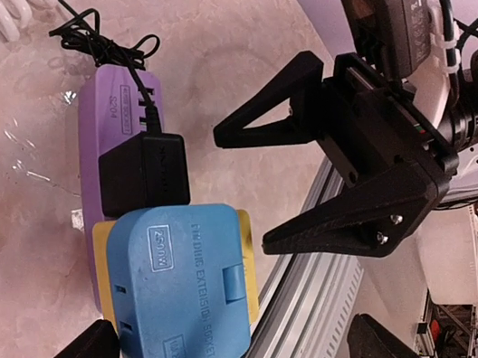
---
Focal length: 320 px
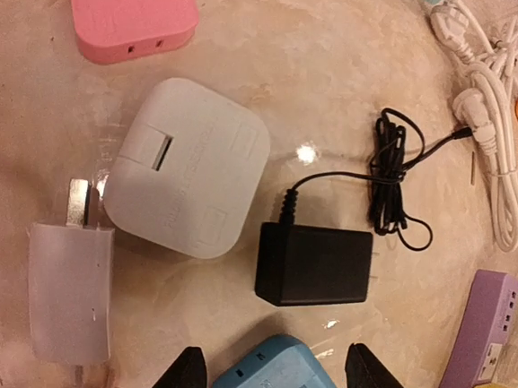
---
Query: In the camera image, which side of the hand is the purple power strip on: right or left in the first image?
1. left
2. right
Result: 1
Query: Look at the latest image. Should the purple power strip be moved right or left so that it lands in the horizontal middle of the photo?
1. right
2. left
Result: 2
